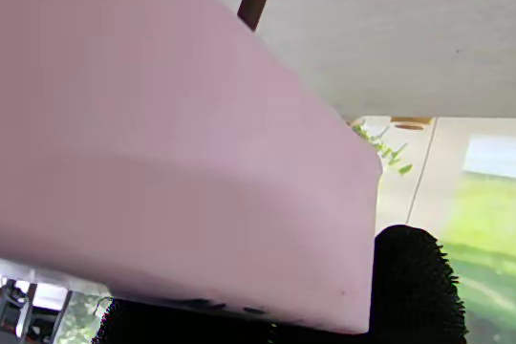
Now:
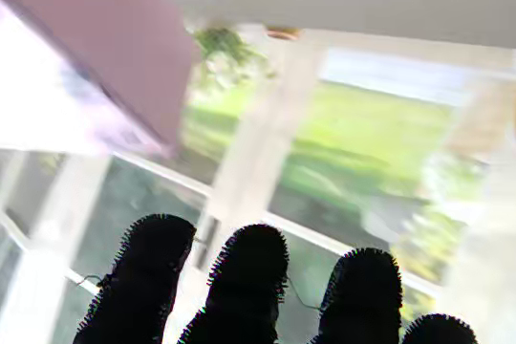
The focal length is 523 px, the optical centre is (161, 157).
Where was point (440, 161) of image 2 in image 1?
out of view
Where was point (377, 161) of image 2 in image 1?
out of view
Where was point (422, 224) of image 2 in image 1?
out of view
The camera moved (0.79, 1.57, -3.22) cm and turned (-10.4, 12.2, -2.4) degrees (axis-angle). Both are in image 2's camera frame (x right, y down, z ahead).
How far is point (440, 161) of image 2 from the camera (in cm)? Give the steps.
In image 1: out of view, so can't triangulate
Depth ≈ 54.2 cm
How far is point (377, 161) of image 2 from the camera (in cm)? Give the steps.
In image 1: out of view, so can't triangulate
Depth ≈ 58.1 cm
